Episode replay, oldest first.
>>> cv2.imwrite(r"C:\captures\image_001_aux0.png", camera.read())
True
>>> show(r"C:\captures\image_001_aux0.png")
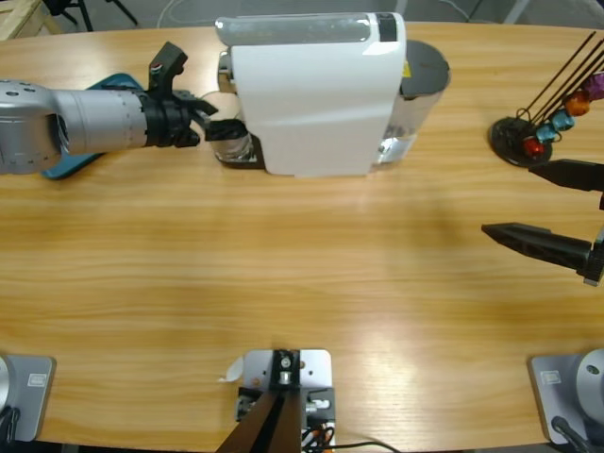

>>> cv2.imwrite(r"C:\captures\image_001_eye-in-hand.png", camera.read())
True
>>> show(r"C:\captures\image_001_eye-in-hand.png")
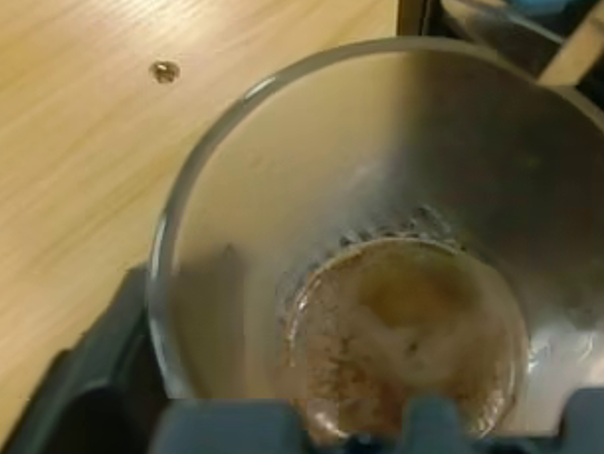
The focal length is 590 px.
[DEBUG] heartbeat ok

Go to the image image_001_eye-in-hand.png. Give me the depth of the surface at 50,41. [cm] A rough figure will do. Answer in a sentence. From the lens, the surface at 50,41 is about 23 centimeters away.
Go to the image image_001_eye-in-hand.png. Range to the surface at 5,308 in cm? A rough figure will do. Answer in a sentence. The distance from the camera to the surface at 5,308 is 20 centimeters.
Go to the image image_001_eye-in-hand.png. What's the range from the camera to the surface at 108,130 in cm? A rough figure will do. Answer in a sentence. The distance from the camera to the surface at 108,130 comes out to 22 centimeters.
